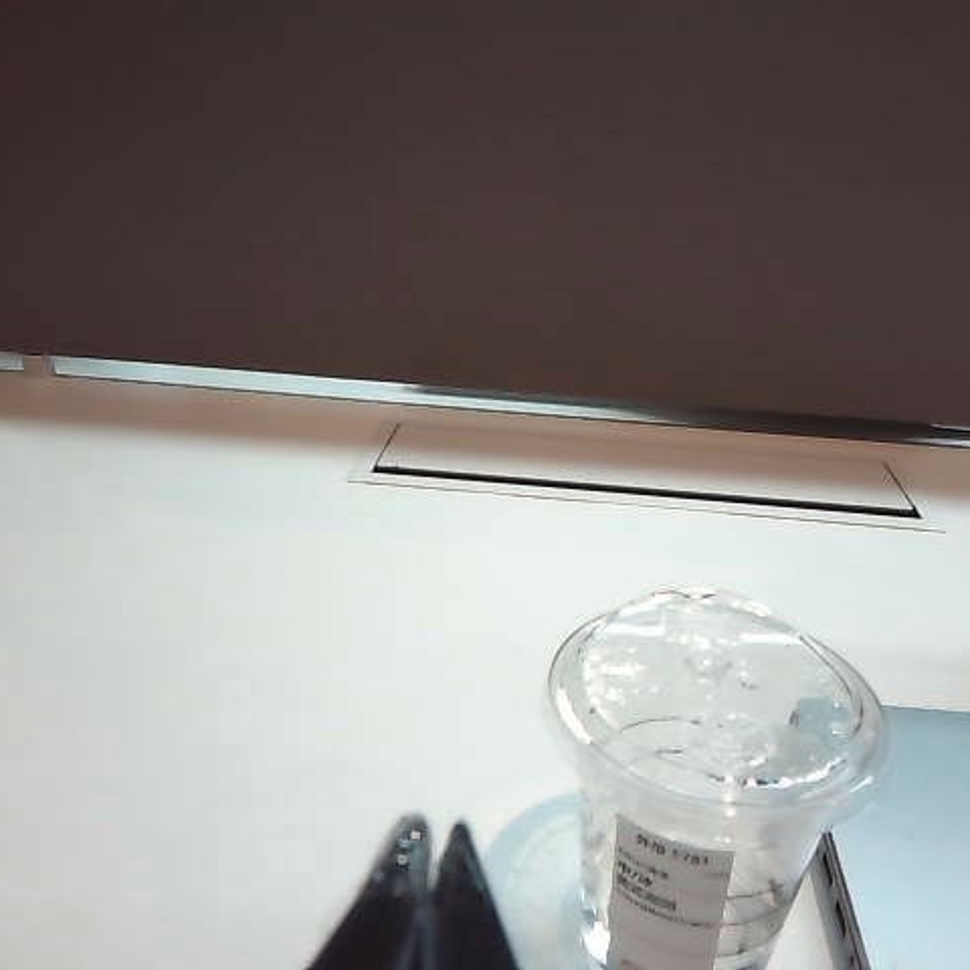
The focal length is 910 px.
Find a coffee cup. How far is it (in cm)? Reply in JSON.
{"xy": [712, 789], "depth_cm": 22.6}
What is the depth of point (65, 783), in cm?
36.8
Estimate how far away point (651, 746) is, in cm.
23.7
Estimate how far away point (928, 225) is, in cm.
65.0
